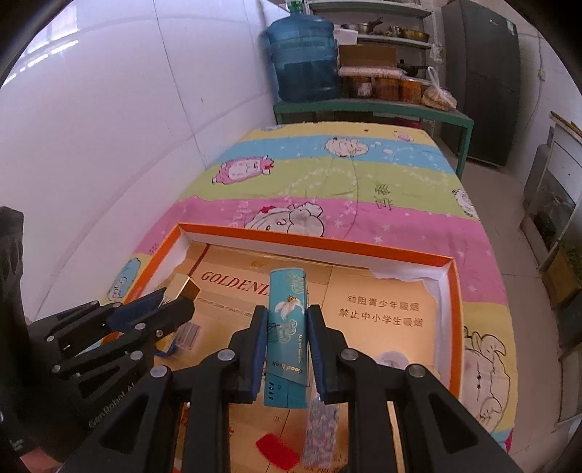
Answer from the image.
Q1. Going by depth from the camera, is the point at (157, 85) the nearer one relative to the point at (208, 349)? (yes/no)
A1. No

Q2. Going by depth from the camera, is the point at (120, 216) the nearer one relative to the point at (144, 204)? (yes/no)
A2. Yes

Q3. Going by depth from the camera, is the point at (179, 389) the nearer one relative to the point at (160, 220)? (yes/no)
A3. Yes

